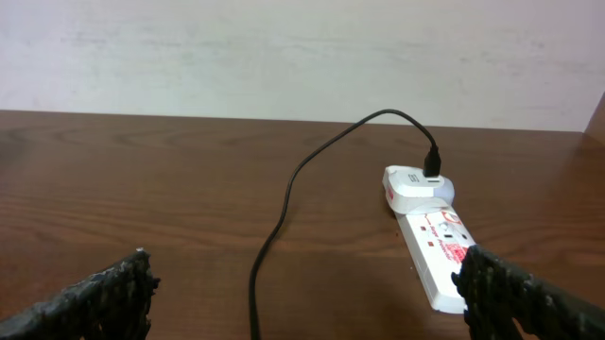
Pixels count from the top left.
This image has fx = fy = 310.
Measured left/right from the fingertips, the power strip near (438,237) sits one hundred thirty-six millimetres to the right.
